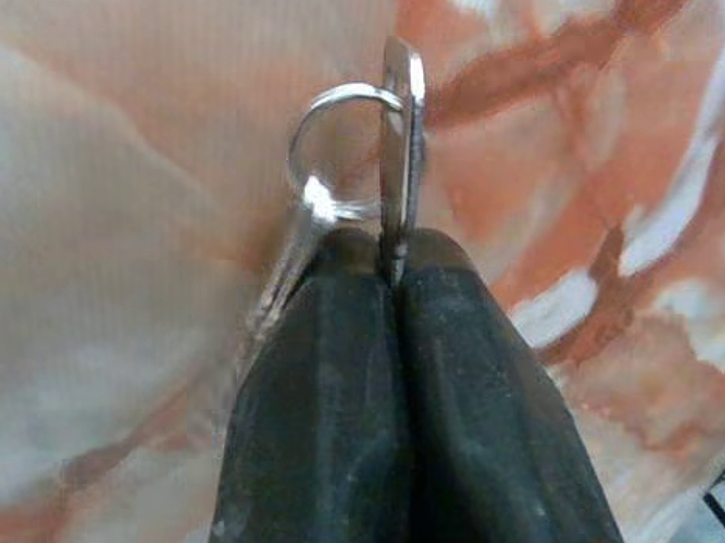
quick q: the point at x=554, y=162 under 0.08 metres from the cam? no
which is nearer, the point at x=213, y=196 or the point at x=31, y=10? the point at x=31, y=10
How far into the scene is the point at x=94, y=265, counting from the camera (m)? 0.090 metres
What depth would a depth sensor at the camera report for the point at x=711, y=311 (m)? 0.202 metres
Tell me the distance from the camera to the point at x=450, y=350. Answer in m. 0.065 metres
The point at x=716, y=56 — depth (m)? 0.131 metres
